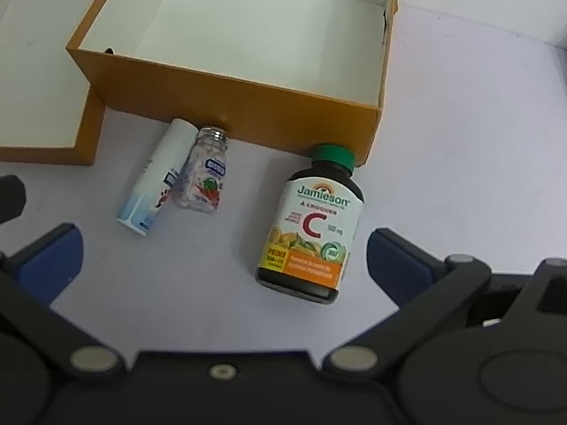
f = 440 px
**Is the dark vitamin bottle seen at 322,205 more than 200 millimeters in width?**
No.

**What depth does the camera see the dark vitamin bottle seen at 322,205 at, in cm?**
Around 40.8 centimeters.

